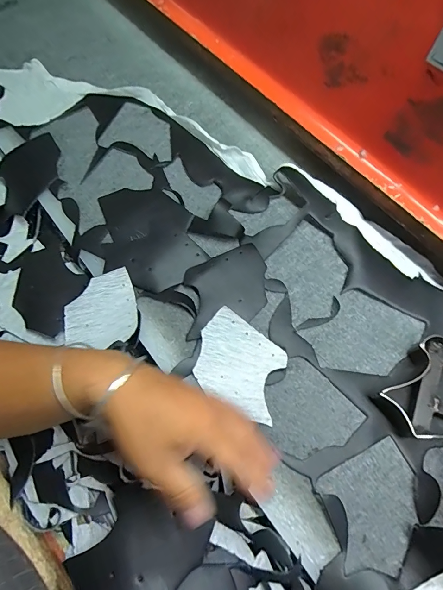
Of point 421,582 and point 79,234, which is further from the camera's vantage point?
point 79,234

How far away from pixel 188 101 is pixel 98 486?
543 mm

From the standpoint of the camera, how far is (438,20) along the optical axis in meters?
0.29

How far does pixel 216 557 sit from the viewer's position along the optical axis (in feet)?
1.15

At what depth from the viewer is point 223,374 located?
1.322ft

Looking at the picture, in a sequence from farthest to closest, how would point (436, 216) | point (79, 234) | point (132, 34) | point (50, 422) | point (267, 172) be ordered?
point (132, 34) > point (267, 172) > point (79, 234) > point (436, 216) > point (50, 422)

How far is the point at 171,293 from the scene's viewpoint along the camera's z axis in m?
0.44

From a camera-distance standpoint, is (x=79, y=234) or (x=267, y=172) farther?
(x=267, y=172)

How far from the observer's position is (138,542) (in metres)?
0.34

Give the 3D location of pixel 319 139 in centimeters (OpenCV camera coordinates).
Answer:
(12.2, -19.5, 44.9)

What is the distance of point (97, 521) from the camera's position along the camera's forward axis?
1.169 feet

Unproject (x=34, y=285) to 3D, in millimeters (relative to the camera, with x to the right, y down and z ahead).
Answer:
(-237, -11, 454)

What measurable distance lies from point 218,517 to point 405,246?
387mm

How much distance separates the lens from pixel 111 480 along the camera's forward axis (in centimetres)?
38.0

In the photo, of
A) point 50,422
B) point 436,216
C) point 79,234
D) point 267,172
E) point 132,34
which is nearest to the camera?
point 50,422

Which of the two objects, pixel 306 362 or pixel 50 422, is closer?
pixel 50 422

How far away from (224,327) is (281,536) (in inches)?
8.42

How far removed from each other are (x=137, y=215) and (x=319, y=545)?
1.404 ft

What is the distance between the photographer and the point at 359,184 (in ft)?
1.46

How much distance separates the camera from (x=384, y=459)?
1.224 ft

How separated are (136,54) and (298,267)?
46.9cm

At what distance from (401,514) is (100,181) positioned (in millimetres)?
528

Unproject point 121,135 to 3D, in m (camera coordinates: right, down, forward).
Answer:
(-0.148, -0.236, 0.532)
